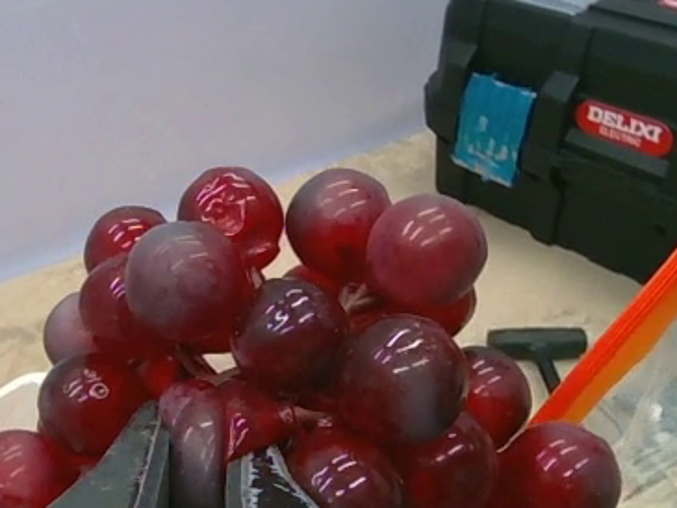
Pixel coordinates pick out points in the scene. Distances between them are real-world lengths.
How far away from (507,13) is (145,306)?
632mm

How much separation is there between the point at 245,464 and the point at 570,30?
0.619m

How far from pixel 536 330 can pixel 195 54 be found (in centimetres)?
40.3

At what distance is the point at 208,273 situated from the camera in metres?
0.130

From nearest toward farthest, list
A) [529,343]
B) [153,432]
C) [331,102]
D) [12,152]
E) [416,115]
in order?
[153,432], [529,343], [12,152], [331,102], [416,115]

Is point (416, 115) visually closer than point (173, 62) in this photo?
No

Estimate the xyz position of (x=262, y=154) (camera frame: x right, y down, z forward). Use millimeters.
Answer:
(-84, -106, 863)

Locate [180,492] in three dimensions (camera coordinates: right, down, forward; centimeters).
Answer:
(-2.4, 3.6, 11.8)

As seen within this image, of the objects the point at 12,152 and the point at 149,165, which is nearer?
the point at 12,152

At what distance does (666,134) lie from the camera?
24.66 inches

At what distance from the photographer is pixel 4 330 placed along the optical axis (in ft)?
2.169

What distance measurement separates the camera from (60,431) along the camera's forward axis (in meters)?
0.136

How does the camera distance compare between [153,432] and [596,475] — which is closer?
[153,432]

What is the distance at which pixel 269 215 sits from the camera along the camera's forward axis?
0.154 metres

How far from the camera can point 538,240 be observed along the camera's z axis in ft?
2.532

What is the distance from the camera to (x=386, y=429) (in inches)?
5.09

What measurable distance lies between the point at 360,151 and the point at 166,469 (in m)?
0.830

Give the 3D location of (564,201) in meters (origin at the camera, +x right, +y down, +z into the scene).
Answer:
(0.193, -0.045, 0.723)

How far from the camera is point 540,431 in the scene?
0.153 metres

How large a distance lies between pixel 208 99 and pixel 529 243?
0.339m

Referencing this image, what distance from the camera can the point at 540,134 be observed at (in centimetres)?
69.1

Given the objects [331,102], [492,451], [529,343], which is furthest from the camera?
[331,102]

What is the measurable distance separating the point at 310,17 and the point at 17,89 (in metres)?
0.305
